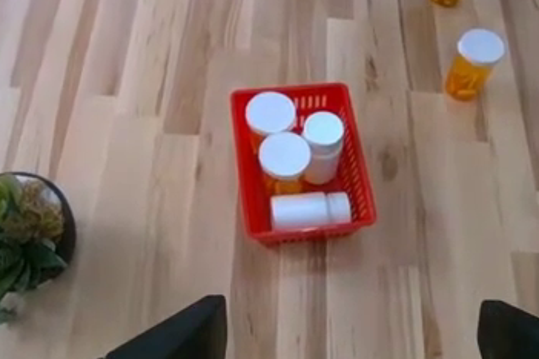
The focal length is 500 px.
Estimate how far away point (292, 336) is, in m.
0.443
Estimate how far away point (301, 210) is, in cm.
44.4
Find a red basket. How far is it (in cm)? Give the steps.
Position in the image: (320, 97)
Edge pixels: (238, 168), (362, 156)
Apparent size = √((362 − 238)² + (168 − 156)²) = 125 px
Actual size ≈ 11.3 cm
Distance from the camera = focal length × actual size ÷ apparent size = 500 × 11.3 ÷ 125 = 45.2 cm
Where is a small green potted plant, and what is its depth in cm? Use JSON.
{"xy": [2, 226], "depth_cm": 35.4}
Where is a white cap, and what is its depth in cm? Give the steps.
Position in the image: (481, 43)
Edge pixels: (458, 46), (504, 46)
Apparent size = 504 − 458 = 46 px
Actual size ≈ 4.8 cm
Distance from the camera = focal length × actual size ÷ apparent size = 500 × 4.8 ÷ 46 = 52.2 cm
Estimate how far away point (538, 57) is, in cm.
59.7
